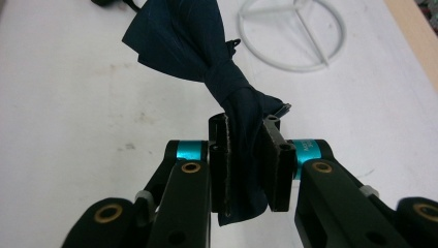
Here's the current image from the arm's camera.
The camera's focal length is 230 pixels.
- pixel x=368, y=70 camera depth: 10.4 inches
- measured depth of pixel x=252, y=176: 3.3 inches
- farther object (pixel x=246, y=63 | pixel x=57, y=218): Pixel x=246, y=63
- depth reading for pixel x=412, y=28: 12.5 inches
- real distance pixel x=412, y=28 to pixel x=184, y=18: 15.1 inches
- pixel x=184, y=18 distance from viewpoint: 3.3 inches
- pixel x=246, y=63 to pixel x=57, y=218 dist: 9.4 inches
